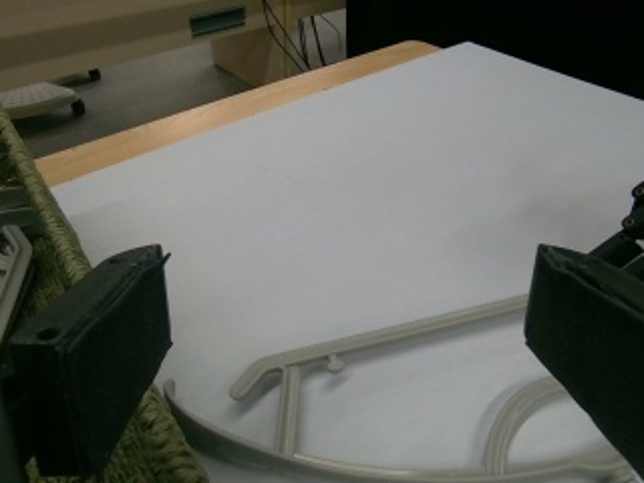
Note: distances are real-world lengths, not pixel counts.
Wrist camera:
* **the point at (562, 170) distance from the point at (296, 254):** 0.27 m
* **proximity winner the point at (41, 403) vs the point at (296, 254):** The point at (41, 403)
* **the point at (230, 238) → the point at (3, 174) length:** 0.17 m
